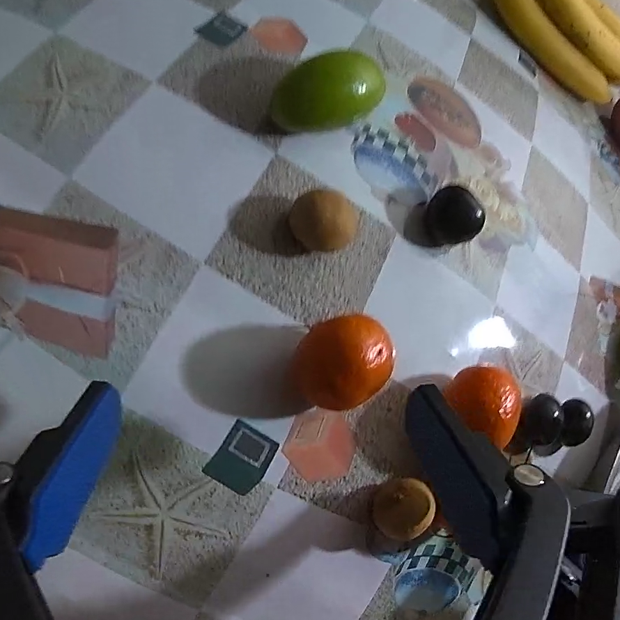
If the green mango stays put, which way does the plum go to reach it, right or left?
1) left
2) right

1

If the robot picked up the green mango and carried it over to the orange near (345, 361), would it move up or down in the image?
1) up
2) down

2

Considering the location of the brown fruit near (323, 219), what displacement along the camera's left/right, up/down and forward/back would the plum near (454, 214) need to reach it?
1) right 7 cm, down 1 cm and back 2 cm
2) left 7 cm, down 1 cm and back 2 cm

2

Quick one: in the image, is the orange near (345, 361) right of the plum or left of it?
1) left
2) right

1

